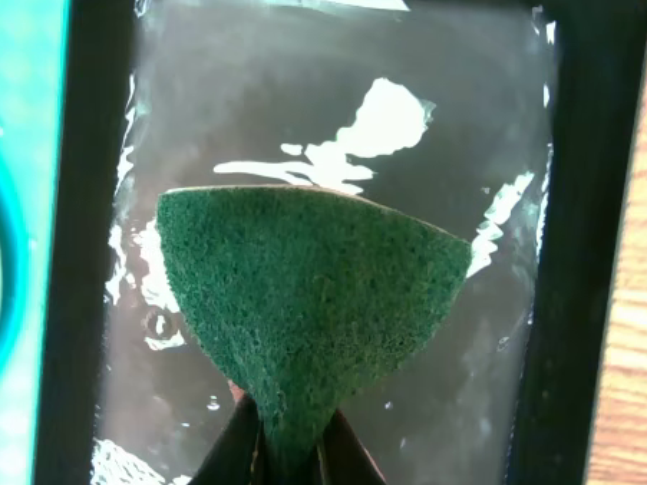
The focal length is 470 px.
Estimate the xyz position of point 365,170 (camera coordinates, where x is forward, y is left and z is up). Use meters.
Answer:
(0.192, -0.017, 0.030)

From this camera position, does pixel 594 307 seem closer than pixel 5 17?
Yes

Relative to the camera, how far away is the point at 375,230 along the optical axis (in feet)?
0.270

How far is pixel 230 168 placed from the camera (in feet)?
0.622

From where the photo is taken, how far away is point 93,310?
18.0cm

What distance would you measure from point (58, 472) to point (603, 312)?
20.2cm

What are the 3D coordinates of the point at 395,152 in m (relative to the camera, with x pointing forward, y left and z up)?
(0.192, -0.029, 0.036)

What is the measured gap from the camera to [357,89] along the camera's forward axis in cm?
19.0

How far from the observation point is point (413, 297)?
3.31 inches

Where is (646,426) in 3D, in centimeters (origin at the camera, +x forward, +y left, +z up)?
(20.4, -13.4, -7.7)

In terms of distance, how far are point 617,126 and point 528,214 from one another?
0.152ft

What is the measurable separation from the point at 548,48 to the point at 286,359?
177 millimetres

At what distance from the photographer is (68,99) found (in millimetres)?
151

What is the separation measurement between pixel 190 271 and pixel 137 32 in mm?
147

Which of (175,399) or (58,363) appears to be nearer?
(58,363)

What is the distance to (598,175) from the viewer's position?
0.167 meters

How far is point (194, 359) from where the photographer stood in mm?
193

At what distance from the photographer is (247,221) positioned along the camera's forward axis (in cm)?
8.0

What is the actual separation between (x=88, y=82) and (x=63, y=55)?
0.044 feet

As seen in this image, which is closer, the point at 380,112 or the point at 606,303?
the point at 606,303

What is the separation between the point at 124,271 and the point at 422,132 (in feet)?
0.447
